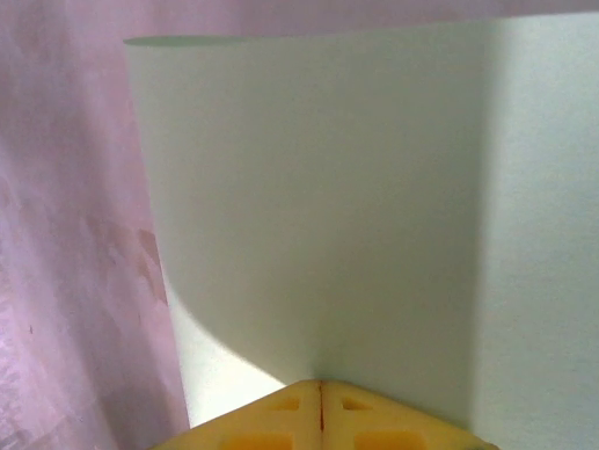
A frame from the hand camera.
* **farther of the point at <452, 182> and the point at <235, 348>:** point at <235, 348>
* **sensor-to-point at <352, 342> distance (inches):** 3.2
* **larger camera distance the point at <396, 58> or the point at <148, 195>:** point at <148, 195>
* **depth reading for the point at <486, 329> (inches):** 2.5
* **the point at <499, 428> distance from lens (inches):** 2.6
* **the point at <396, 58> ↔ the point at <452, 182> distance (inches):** 0.7
